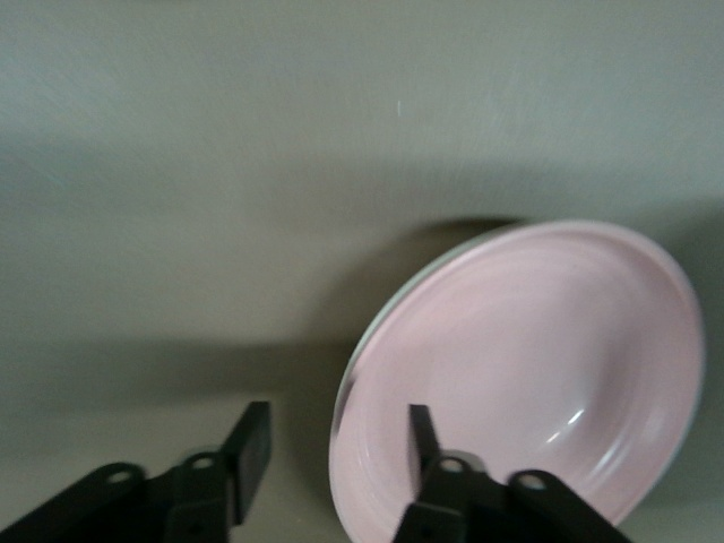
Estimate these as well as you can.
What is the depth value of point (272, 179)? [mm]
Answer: 185
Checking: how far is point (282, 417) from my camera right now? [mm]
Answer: 216
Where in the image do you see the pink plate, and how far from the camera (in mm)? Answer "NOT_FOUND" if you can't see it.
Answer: (532, 362), 216 mm
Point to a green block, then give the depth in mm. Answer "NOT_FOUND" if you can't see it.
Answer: NOT_FOUND
